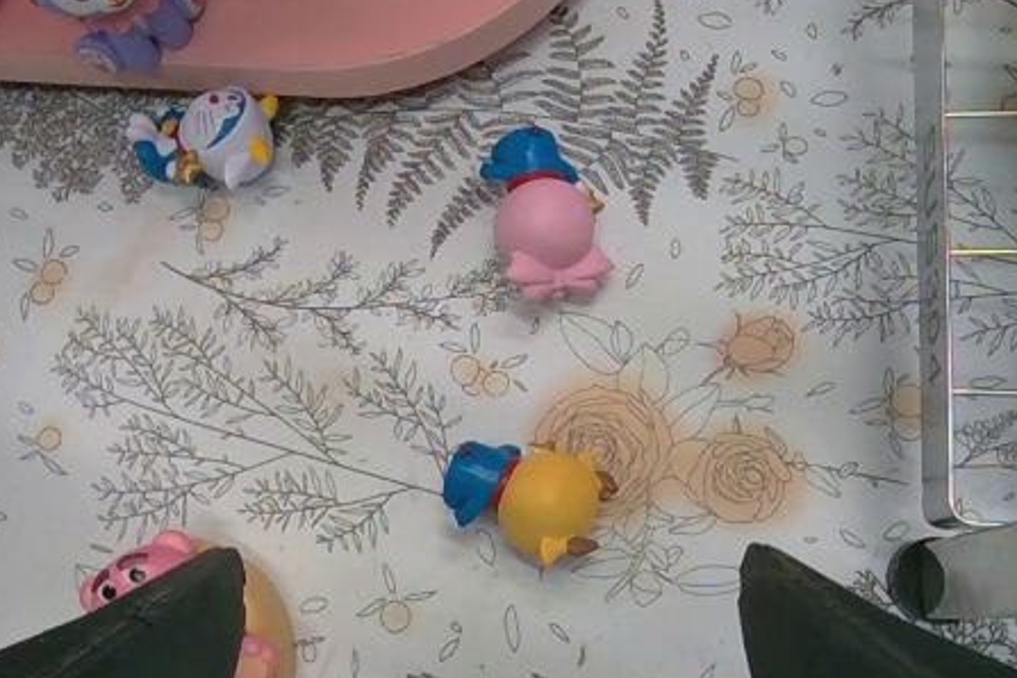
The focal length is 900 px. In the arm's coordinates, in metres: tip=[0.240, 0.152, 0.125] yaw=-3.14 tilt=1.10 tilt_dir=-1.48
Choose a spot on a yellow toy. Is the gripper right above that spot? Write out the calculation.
Yellow toy: at (547, 494)
Where the gripper would land: (558, 605)
Gap right in the image ≈ 0.000 m
Gap up in the image ≈ 0.027 m
Image right, in the arm's axes = (cos(yaw), sin(yaw)) = (cos(-3.14), sin(-3.14)) = (-1.000, -0.002)
Image up, in the arm's axes = (-sin(yaw), cos(yaw)) = (0.002, -1.000)
Move = gap right × image right + gap up × image up = 0.000 × (-1.000, -0.002) + 0.027 × (0.002, -1.000) = (0.000, -0.027) m
Target = tip + move = (0.240, 0.152) + (0.000, -0.027) = (0.240, 0.125) m
Distance to move = √(0.000² + (-0.027)²) = 0.027 m
Lined up (within 0.02 m)? 0.027 ≥ 0.02, so no
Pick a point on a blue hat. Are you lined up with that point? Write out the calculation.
Blue hat: at (531, 149)
Where the gripper would land: (558, 605)
Gap right in the image ≈ -0.005 m
Gap up in the image ≈ 0.131 m
Image right, in the arm's axes = (cos(yaw), sin(yaw)) = (cos(-3.14), sin(-3.14)) = (-1.000, -0.002)
Image up, in the arm's axes = (-sin(yaw), cos(yaw)) = (0.002, -1.000)
Move = gap right × image right + gap up × image up = -0.005 × (-1.000, -0.002) + 0.131 × (0.002, -1.000) = (0.005, -0.131) m
Target = tip + move = (0.240, 0.152) + (0.005, -0.131) = (0.245, 0.021) m
Distance to move = √(0.005² + (-0.131)²) = 0.131 m
Lined up (within 0.02 m)? 0.131 ≥ 0.02, so no
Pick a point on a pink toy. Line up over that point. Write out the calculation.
Pink toy: at (547, 215)
Where the gripper would land: (558, 605)
Gap right in the image ≈ 0.000 m
Gap up in the image ≈ 0.108 m
Image right, in the arm's axes = (cos(yaw), sin(yaw)) = (cos(-3.14), sin(-3.14)) = (-1.000, -0.002)
Image up, in the arm's axes = (-sin(yaw), cos(yaw)) = (0.002, -1.000)
Move = gap right × image right + gap up × image up = 0.000 × (-1.000, -0.002) + 0.108 × (0.002, -1.000) = (0.000, -0.108) m
Target = tip + move = (0.240, 0.152) + (0.000, -0.108) = (0.240, 0.044) m
Distance to move = √(0.000² + (-0.108)²) = 0.108 m
Lined up before moving (within 0.02 m)? 0.108 ≥ 0.02, so no
